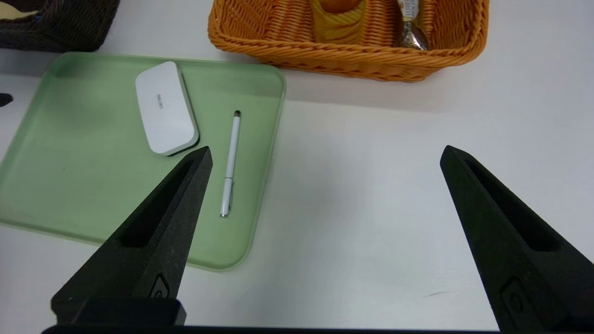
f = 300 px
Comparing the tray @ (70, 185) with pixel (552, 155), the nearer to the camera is pixel (552, 155).
